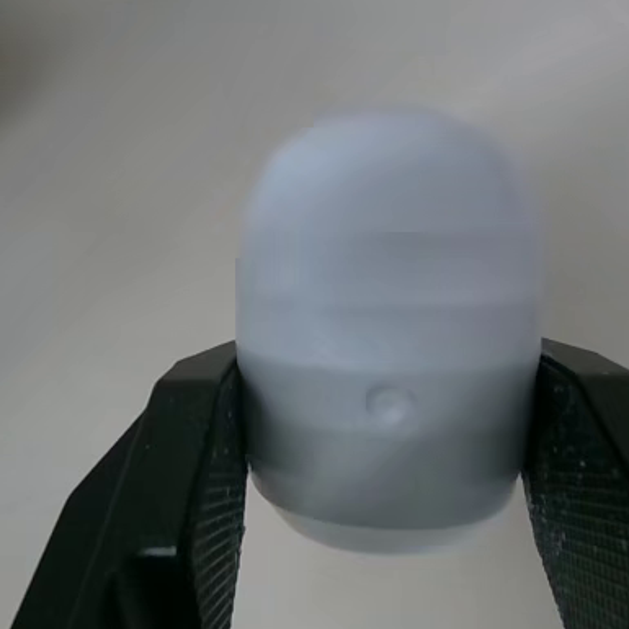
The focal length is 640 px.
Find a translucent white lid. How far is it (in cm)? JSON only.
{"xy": [386, 327], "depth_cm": 7.6}
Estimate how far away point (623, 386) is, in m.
0.07
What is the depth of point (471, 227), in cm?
7.5
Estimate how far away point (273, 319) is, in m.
0.08
